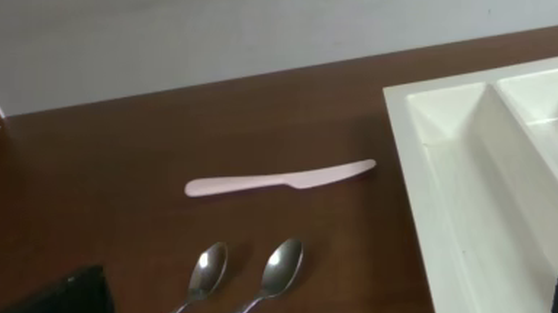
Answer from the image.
Is the spoon near (210, 264) to the right of the pale plastic knife near (310, 178) or to the left of it, in the image? -> Left.
In the camera image, is the pale plastic knife near (310, 178) up or down from the spoon near (210, 264)? -> Up.
After a forward step of 700 mm, would the gripper's fingertips sit short of the pale plastic knife near (310, 178)? (Y/N) -> N.
